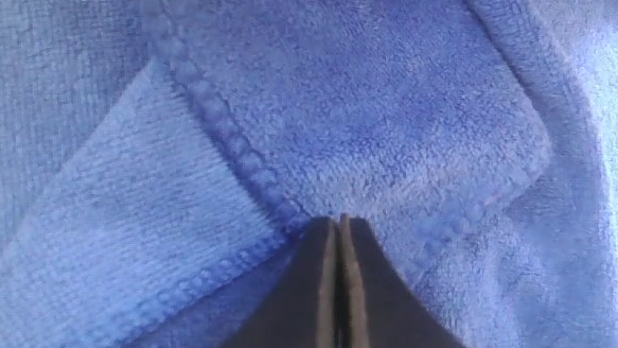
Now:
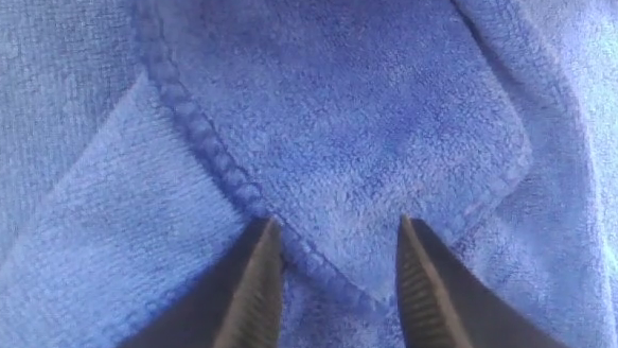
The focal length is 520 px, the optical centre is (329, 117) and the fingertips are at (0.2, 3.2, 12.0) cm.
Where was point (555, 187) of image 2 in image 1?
[567, 188]
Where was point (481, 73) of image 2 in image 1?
[498, 67]
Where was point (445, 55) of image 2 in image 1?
[462, 48]
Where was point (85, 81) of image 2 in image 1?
[98, 58]
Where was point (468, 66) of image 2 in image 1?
[484, 59]
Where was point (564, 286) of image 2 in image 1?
[574, 290]
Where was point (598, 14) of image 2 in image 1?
[604, 21]
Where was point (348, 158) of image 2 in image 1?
[367, 143]
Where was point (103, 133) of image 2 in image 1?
[116, 110]
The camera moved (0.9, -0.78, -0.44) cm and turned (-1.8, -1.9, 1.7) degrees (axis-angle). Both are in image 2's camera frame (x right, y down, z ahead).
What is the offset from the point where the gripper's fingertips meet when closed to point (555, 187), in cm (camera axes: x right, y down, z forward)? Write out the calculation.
Same point in image 1: (567, 188)
Lens distortion: small
With the camera's turn undone = (567, 188) rotated by (1.8, 1.9, -1.7) degrees = (589, 165)
Shift in x = 589 − 555 = 34 px
Pixels from centre = 589 − 329 = 260 px
Depth = (focal length × move right − pixels from centre × move ahead) ÷ shift = (520 × 0.9 − 260 × (-0.44)) ÷ 34 = (468 − (-114.4)) ÷ 34 = 582.4 ÷ 34 = 17.1 cm
Right of the camera = (x − centre x) × depth ÷ focal length = (555 − 329) × 17.1 ÷ 520 = 7.4 cm
Down from the camera = (y − centre y) × depth ÷ focal length = (187 − 117) × 17.1 ÷ 520 = 2.3 cm
Offset = (right, down, depth) − fingertips = (7.4, 2.3, 17.1) − (0.2, 3.2, 12.0) = (7.2, -0.9, 5.1) cm
Between the fingers? no
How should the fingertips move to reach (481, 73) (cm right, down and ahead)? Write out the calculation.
Same point in image 1: (498, 67)
Lens distortion: small
With the camera's turn undone = (498, 67) rotated by (1.8, 1.9, -1.7) degrees = (516, 44)
Shift in x = 516 − 481 = 35 px
Pixels from centre = 516 − 329 = 187 px
Depth = (focal length × move right − pixels from centre × move ahead) ÷ shift = (520 × 0.9 − 187 × (-0.44)) ÷ 35 = (468 − (-82.28)) ÷ 35 = 550.28 ÷ 35 = 15.7 cm
Right of the camera = (x − centre x) × depth ÷ focal length = (481 − 329) × 15.7 ÷ 520 = 4.6 cm
Down from the camera = (y − centre y) × depth ÷ focal length = (73 − 117) × 15.7 ÷ 520 = -1.3 cm
Offset = (right, down, depth) − fingertips = (4.6, -1.3, 15.7) − (0.2, 3.2, 12.0) = (4.4, -4.5, 3.7) cm
Between the fingers? no
